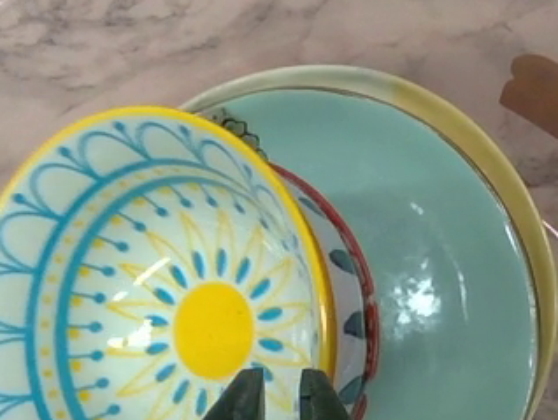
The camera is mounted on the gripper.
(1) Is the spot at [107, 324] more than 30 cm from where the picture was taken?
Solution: Nope.
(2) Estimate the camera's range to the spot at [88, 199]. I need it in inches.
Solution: 8.0
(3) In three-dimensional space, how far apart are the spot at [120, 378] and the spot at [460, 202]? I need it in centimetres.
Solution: 14.7
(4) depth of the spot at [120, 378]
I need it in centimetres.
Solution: 21.0
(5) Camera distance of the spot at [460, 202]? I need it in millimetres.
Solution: 272
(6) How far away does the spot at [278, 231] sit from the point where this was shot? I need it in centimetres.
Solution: 19.1
